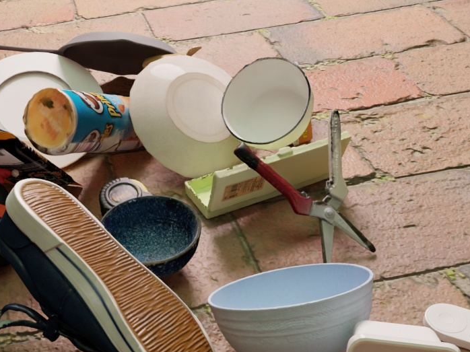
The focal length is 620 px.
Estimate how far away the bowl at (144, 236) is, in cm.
69.4
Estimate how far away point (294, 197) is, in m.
0.700
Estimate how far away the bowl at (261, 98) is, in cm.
79.4
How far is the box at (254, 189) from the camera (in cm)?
77.6
